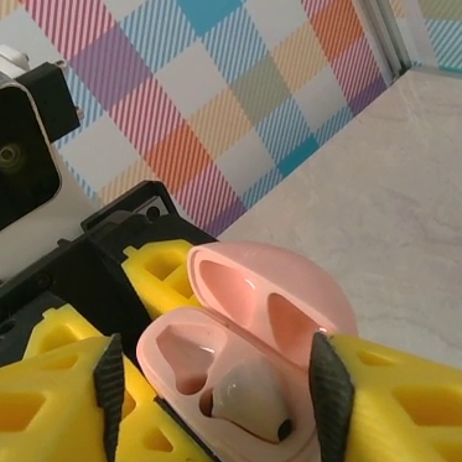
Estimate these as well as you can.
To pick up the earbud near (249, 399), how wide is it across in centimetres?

1.5

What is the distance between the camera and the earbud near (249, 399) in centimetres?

9.2

